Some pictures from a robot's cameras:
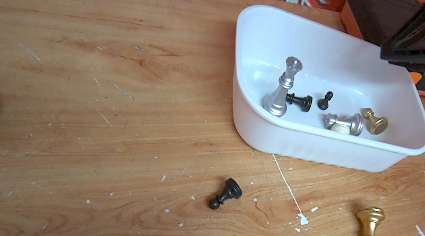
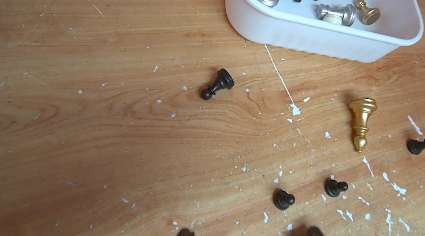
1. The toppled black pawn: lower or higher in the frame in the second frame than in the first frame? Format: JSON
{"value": "higher"}
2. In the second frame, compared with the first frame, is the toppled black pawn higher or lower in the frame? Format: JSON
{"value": "higher"}
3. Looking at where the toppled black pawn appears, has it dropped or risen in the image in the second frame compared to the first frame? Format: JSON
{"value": "risen"}
